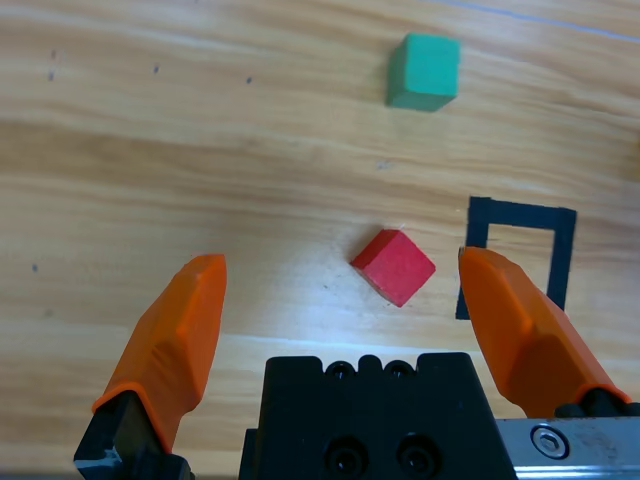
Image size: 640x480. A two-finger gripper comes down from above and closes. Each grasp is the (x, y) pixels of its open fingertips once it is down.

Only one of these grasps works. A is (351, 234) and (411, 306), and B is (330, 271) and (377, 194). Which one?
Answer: A

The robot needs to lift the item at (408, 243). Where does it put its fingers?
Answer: [[353, 299], [421, 233]]

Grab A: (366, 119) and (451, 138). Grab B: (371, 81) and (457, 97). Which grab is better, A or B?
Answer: B

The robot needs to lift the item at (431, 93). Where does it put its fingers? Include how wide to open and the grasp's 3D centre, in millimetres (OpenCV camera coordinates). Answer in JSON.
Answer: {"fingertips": [[368, 75], [461, 87]], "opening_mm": 76, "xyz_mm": [75, -125, 304]}

